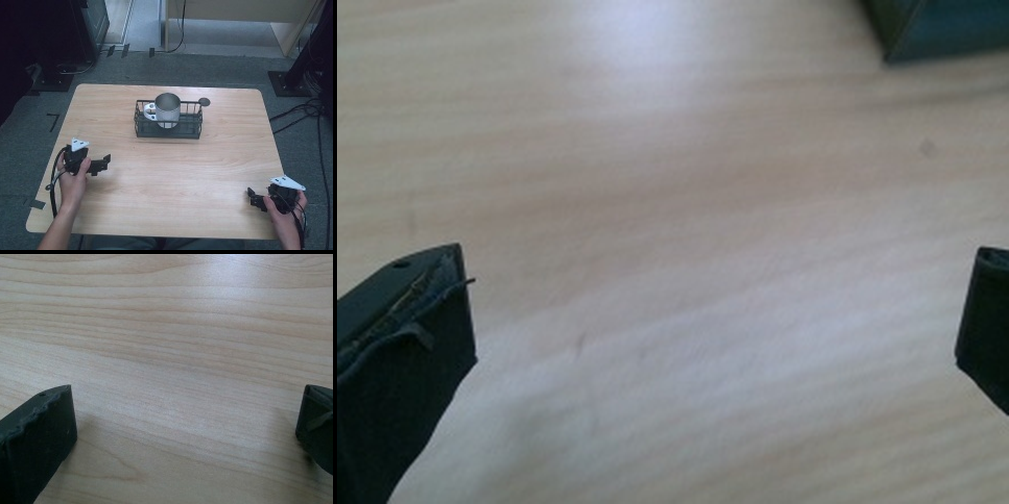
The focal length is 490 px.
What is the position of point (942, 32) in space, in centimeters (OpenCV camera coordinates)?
(11.3, -9.2, 20.8)

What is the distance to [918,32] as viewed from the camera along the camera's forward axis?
0.678ft

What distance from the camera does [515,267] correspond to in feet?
0.51

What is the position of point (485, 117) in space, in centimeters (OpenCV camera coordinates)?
(-7.1, -5.1, 18.5)

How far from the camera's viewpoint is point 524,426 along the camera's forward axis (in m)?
0.13

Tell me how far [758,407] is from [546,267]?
77mm

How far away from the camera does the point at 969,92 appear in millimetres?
215

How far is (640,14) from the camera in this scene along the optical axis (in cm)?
22.2

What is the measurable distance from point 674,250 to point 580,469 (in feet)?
0.23

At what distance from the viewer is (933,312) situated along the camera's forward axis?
0.16 m

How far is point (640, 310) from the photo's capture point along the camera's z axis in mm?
152

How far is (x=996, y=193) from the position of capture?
18.8cm

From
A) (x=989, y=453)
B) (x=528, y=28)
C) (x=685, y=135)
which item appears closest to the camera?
(x=989, y=453)

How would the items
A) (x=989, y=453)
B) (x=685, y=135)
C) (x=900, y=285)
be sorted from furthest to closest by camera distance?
(x=685, y=135) → (x=900, y=285) → (x=989, y=453)

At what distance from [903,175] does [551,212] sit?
13.1cm

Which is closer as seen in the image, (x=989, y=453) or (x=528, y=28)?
(x=989, y=453)

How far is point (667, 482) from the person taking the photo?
0.13 m

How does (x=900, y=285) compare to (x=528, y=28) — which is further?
(x=528, y=28)

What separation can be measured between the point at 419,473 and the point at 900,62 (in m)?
0.24

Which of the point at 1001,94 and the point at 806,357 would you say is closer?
the point at 806,357

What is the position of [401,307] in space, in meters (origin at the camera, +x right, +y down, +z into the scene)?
(-0.039, 0.008, 0.070)

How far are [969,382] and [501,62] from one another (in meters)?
0.20

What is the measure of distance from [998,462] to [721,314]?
0.09m
